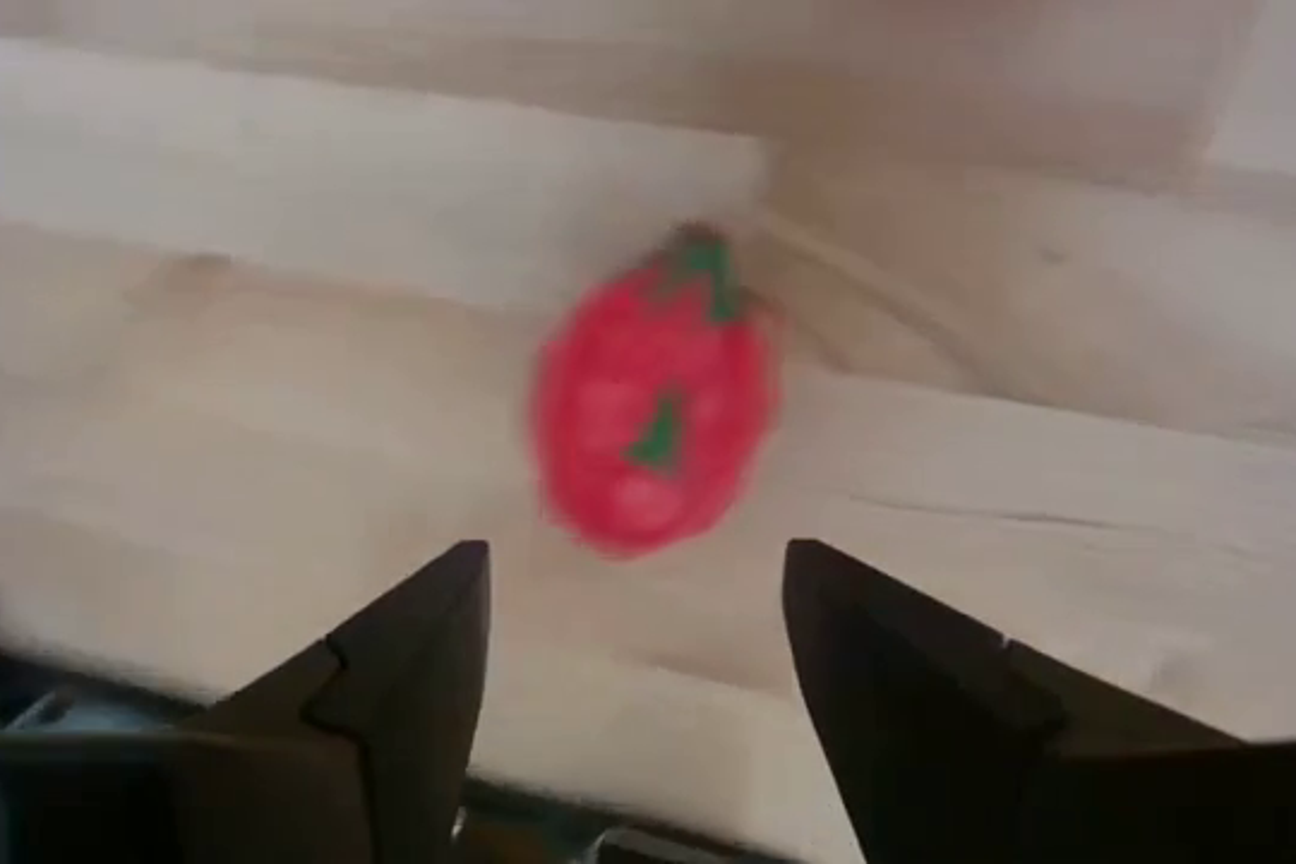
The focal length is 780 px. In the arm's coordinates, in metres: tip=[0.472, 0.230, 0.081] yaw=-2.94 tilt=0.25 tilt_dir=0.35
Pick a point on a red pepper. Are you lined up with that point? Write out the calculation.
Red pepper: pixel (654, 404)
Spot straight below the gripper: (681, 467)
Gap right in the picture ≈ -0.006 m
Gap up in the picture ≈ 0.012 m
Picture right, in the arm's axes = (cos(yaw), sin(yaw)) = (cos(-2.94), sin(-2.94)) = (-0.980, -0.200)
Picture up, in the arm's axes = (-sin(yaw), cos(yaw)) = (0.200, -0.980)
Move = gap right × picture right + gap up × picture up = -0.006 × (-0.980, -0.200) + 0.012 × (0.200, -0.980) = (0.008, -0.011) m
New position = tip + move = (0.472, 0.230) + (0.008, -0.011) = (0.480, 0.219) m
Length of the move = √(0.008² + (-0.011)²) = 0.014 m
Lined up (within 0.02 m)? 0.014 < 0.02, so yes
